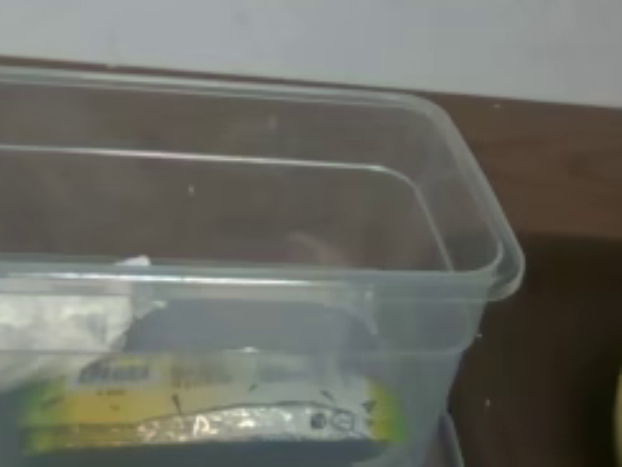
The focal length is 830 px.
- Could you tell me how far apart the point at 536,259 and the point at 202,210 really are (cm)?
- 18.3 cm
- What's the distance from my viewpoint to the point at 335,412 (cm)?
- 28.5 cm
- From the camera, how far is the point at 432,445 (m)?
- 0.314 m
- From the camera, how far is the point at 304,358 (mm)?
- 265 mm
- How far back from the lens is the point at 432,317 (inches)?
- 10.2 in
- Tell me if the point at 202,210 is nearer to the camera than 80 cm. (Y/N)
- Y
